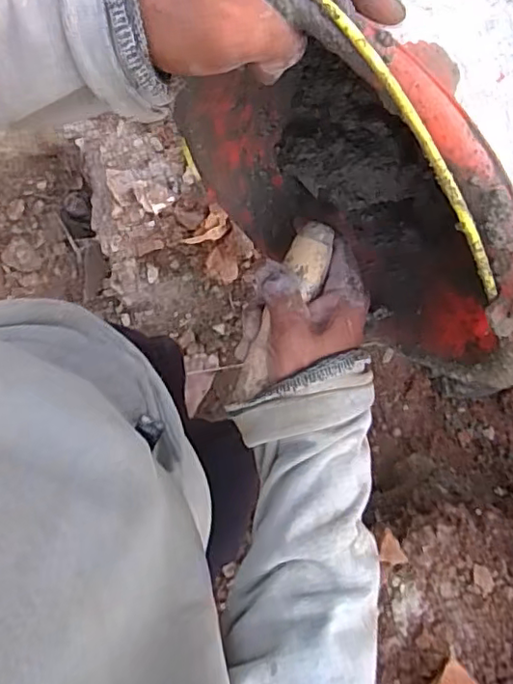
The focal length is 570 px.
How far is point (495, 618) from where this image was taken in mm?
909

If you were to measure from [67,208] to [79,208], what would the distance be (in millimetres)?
31

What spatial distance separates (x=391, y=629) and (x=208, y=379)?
1.933 feet

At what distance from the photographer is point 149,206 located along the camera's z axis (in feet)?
3.851

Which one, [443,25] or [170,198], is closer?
[443,25]

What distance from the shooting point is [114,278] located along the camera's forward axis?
1.279 meters

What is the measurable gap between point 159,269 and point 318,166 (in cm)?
88.9

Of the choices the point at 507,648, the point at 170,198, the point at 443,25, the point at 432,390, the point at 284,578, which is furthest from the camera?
the point at 432,390

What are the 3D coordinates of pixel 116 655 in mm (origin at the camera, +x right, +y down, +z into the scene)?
(-54, 116, 299)

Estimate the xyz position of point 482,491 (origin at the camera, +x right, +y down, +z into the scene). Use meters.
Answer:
(0.457, 0.258, 1.228)

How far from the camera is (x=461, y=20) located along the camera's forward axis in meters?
0.232

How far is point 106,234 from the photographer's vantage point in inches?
48.68

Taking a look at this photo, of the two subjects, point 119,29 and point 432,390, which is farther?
point 432,390

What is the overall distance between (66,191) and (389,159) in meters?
1.231

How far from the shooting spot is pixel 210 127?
0.368 meters

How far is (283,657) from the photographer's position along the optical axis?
1.153ft

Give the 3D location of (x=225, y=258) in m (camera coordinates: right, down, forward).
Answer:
(-0.055, -0.178, 1.076)

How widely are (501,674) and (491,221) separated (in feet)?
2.841

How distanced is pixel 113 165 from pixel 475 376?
3.476 feet

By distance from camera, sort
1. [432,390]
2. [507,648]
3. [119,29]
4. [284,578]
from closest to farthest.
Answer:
[119,29]
[284,578]
[507,648]
[432,390]

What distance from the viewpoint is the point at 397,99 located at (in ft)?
0.643

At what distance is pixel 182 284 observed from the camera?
1307 millimetres

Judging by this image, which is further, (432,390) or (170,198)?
(432,390)
